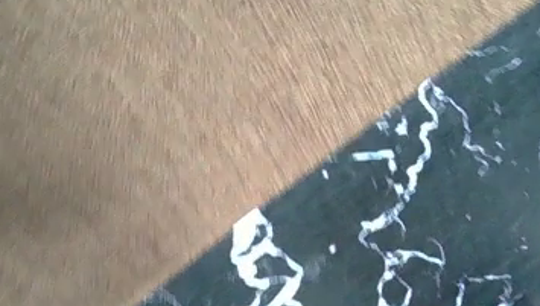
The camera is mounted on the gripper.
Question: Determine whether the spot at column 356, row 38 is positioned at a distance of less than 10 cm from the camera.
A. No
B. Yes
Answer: A

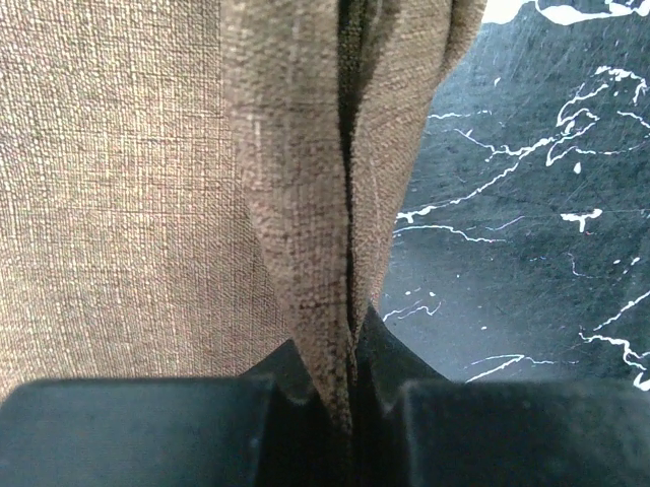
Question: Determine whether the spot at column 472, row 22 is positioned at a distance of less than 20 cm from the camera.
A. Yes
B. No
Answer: A

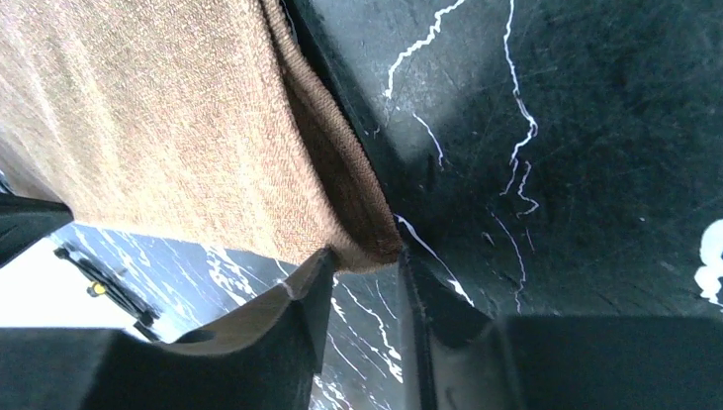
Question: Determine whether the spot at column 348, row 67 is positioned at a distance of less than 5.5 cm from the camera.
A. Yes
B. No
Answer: B

